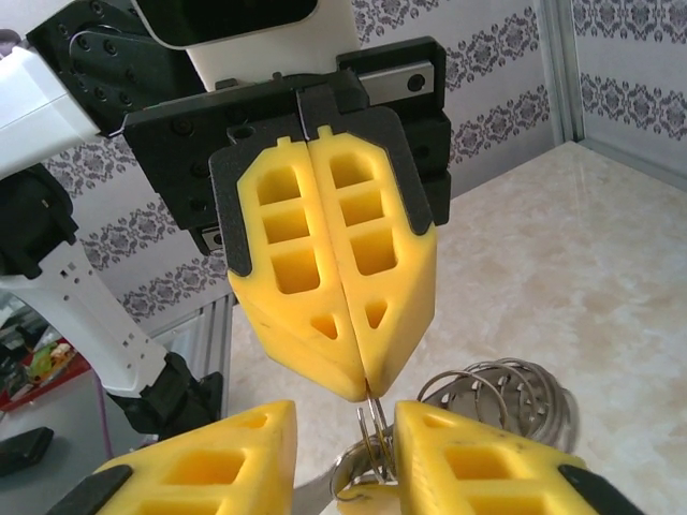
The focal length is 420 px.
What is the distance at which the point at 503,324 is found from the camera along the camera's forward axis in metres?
0.523

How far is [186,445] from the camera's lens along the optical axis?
7.1 centimetres

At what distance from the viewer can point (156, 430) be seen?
1.722ft

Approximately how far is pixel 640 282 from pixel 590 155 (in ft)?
1.031

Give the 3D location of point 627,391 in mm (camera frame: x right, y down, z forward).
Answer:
(274, 125, 403)

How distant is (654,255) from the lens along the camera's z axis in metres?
0.505

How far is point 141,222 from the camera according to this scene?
2.472 ft

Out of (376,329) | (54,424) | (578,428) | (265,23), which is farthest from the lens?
(54,424)

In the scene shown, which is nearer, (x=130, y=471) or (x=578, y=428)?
(x=130, y=471)

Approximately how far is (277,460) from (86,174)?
2.517 feet

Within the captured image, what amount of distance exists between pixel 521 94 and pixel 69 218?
28.95 inches

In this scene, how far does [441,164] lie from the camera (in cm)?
15.5

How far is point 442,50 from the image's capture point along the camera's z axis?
13.6 cm

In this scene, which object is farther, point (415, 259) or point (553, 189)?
point (553, 189)

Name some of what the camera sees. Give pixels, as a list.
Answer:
- large thin silvery metal keyring (373, 430)

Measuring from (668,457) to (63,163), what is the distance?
2.817 ft

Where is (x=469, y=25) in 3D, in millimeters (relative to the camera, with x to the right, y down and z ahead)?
(205, -387, 683)

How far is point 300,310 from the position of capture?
3.70 inches
